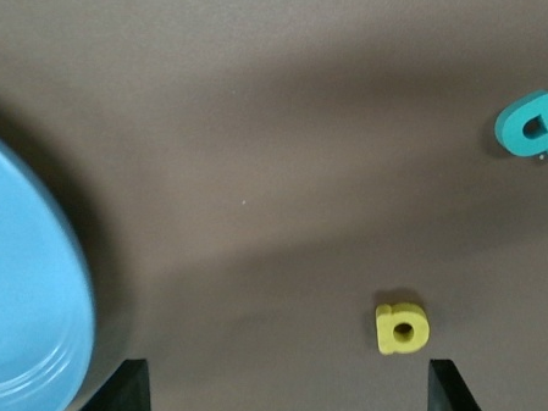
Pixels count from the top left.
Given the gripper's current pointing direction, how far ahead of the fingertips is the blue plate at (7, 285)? 54 mm
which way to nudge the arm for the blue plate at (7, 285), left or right Left
